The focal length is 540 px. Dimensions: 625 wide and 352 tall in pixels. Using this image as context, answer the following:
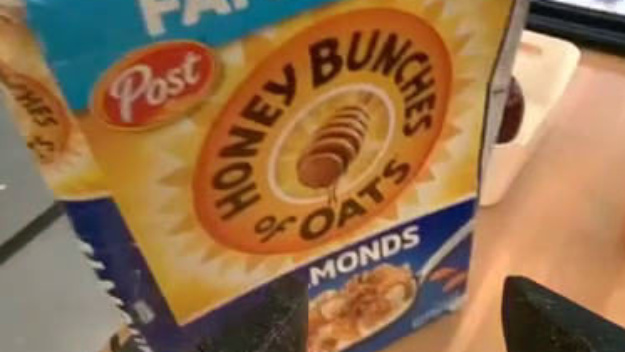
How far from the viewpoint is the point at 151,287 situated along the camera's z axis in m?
0.27

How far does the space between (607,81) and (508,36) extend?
43.4 cm

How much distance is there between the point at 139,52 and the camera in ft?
0.64

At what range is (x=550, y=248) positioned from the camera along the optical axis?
0.46m

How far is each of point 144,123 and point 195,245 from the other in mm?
76

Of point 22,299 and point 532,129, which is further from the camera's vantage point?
point 22,299

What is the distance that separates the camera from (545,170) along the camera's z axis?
1.742ft

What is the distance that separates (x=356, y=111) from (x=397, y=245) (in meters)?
0.12

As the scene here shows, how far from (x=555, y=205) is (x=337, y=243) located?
0.909 feet

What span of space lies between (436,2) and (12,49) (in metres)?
0.17

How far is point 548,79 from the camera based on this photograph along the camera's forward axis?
1.859 feet

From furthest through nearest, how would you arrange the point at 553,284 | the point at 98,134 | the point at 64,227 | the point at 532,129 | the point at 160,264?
the point at 64,227
the point at 532,129
the point at 553,284
the point at 160,264
the point at 98,134

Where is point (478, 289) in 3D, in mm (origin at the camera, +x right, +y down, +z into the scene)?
(138, 94, 436)

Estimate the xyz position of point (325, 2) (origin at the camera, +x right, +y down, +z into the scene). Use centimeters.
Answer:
(0.6, -6.8, 21.8)

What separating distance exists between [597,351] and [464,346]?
1.168 feet

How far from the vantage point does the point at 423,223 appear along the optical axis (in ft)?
1.13

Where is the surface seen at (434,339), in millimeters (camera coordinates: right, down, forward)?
(95, 126, 406)

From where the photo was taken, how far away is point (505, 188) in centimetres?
48.7

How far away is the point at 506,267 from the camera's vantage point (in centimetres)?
44.9

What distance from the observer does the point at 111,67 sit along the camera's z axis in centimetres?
19.3

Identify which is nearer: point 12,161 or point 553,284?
point 553,284

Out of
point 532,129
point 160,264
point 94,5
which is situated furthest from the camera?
point 532,129

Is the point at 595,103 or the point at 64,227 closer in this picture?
the point at 595,103
